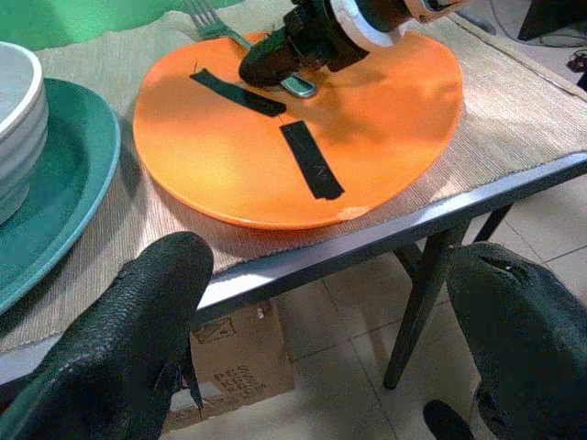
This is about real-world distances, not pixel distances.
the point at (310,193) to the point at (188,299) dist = 132 millimetres
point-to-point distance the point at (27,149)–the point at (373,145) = 188 millimetres
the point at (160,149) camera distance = 231 millimetres
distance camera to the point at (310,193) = 210 millimetres
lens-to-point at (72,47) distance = 349 millimetres
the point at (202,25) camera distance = 361 millimetres
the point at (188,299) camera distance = 86 millimetres
